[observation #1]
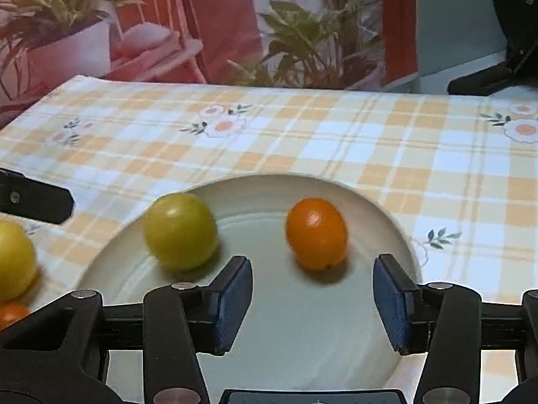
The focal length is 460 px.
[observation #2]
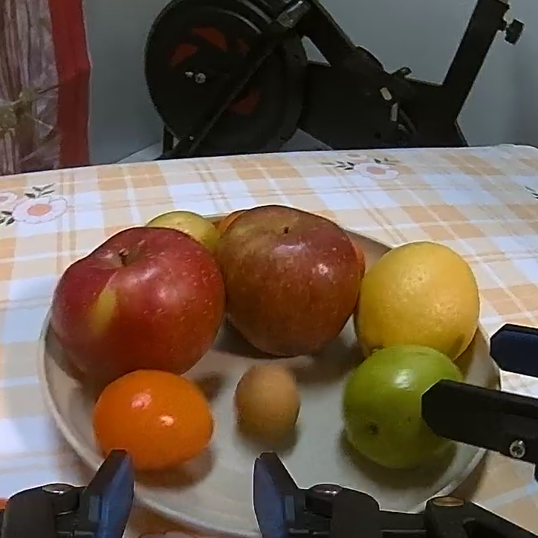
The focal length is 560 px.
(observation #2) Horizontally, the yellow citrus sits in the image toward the right.
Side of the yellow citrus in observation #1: left.
